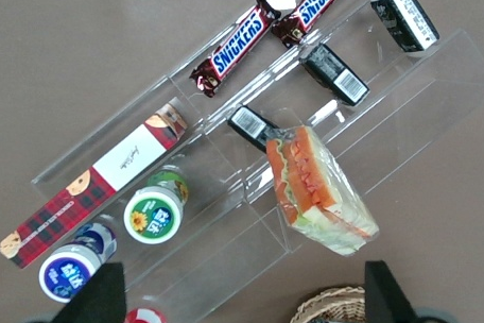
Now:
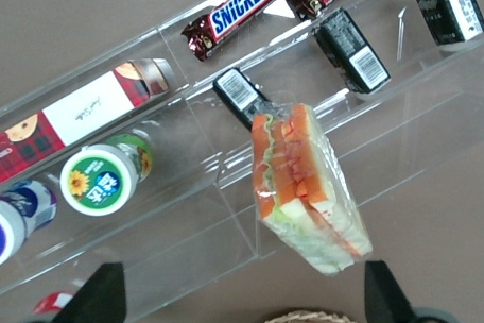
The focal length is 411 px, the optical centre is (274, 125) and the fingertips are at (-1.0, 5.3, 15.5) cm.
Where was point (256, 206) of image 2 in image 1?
[277, 209]
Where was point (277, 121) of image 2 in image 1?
[286, 143]
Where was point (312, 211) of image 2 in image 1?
[327, 213]
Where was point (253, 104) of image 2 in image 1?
[263, 132]
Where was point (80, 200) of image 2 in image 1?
[142, 233]
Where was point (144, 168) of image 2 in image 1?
[183, 197]
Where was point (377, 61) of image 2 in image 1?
[356, 79]
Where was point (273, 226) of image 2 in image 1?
[299, 229]
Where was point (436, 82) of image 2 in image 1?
[407, 87]
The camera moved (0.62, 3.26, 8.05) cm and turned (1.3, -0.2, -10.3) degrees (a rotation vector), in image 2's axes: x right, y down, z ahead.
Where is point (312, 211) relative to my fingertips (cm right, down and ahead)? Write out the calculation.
Match in image 1: (327, 213)
Lens distortion: small
With the camera's turn undone = (327, 213) rotated by (-1.3, 0.2, 10.3) degrees = (311, 231)
Disparity in y = 231 - 211 = 20 px
Pixels from centre = 231 - 125 = 106 px
Depth = (focal length * move down - pixels from centre * move ahead) / disparity = (411 * 3.26 - 106 * 8.05) / 20 = (1339.86 - 853.3) / 20 = 486.56 / 20 = 24.3 cm
Right of the camera = (x - centre x) * depth / focal length = (312 - 274) * 24.3 / 411 = 2.2 cm
Down from the camera = (y - centre y) * depth / focal length = (211 - 125) * 24.3 / 411 = 5.1 cm
From the fingertips = (right, down, depth) - fingertips = (2.2, 5.1, 24.3) - (-1.0, 5.3, 15.5) = (3.2, -0.2, 8.8) cm
Between the fingers? no
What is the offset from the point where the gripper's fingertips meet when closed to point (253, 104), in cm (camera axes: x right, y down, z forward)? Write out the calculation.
Match in image 1: (263, 132)
Lens distortion: small
With the camera's turn undone = (263, 132) rotated by (-1.3, 0.2, 10.3) degrees = (263, 139)
Disparity in y = 139 - 104 = 35 px
Pixels from centre = 139 - 125 = 14 px
Depth = (focal length * move down - pixels from centre * move ahead) / disparity = (411 * 3.26 - 14 * 8.05) / 35 = (1339.86 - 112.7) / 35 = 1227.16 / 35 = 35.1 cm
Right of the camera = (x - centre x) * depth / focal length = (253 - 274) * 35.1 / 411 = -1.8 cm
Down from the camera = (y - centre y) * depth / focal length = (104 - 125) * 35.1 / 411 = -1.8 cm
From the fingertips = (right, down, depth) - fingertips = (-1.8, -1.8, 35.1) - (-1.0, 5.3, 15.5) = (-0.8, -7.1, 19.6) cm
Between the fingers? no
